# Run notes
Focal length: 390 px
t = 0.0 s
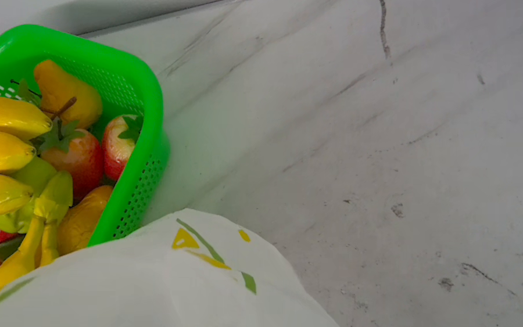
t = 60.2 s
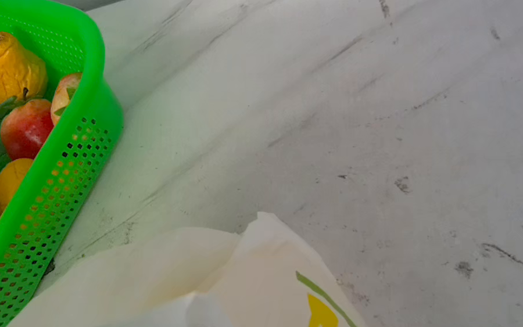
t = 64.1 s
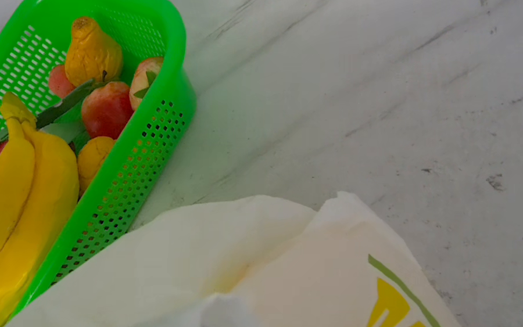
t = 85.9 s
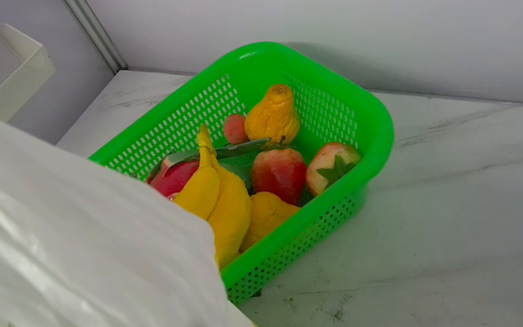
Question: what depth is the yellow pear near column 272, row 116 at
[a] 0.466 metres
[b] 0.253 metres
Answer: [a] 0.466 metres

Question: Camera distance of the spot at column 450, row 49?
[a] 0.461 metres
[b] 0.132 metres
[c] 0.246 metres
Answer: [a] 0.461 metres

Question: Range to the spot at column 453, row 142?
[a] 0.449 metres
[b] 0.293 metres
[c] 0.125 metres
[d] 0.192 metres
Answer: [a] 0.449 metres

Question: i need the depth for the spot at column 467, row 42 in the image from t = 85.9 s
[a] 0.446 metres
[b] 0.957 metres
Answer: [a] 0.446 metres

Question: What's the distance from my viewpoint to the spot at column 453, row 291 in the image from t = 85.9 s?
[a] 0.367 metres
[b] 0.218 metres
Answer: [a] 0.367 metres

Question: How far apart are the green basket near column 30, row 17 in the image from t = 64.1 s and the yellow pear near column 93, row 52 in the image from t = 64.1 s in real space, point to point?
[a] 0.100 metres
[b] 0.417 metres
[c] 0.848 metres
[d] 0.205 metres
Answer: [a] 0.100 metres

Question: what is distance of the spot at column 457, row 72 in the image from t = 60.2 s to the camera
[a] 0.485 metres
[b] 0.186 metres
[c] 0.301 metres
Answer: [c] 0.301 metres

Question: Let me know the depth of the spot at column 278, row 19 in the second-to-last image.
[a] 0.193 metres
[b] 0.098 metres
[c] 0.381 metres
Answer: [c] 0.381 metres

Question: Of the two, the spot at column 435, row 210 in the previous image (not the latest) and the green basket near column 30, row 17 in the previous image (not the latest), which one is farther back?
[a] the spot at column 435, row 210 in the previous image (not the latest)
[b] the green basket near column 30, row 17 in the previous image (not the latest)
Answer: [b] the green basket near column 30, row 17 in the previous image (not the latest)

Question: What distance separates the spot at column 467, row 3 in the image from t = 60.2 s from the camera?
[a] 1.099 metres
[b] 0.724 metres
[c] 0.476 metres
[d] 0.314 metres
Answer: [d] 0.314 metres

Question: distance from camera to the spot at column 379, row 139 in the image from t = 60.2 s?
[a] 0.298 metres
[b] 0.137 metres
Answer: [a] 0.298 metres

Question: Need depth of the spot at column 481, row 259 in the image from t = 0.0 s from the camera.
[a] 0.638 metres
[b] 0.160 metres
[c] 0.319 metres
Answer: [c] 0.319 metres

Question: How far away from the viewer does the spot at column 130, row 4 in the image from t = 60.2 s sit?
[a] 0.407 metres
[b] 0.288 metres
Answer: [a] 0.407 metres

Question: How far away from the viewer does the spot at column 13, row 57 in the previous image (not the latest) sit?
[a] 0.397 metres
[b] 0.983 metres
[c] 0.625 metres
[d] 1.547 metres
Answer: [a] 0.397 metres

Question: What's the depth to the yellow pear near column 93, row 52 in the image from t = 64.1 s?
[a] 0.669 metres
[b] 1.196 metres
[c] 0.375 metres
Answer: [c] 0.375 metres

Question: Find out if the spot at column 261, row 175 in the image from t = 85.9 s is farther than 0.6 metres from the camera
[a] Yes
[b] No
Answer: [b] No

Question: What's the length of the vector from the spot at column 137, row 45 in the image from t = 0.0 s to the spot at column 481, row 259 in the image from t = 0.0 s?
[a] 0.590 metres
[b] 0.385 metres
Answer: [b] 0.385 metres

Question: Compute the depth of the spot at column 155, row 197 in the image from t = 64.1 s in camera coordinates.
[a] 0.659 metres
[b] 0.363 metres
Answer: [b] 0.363 metres

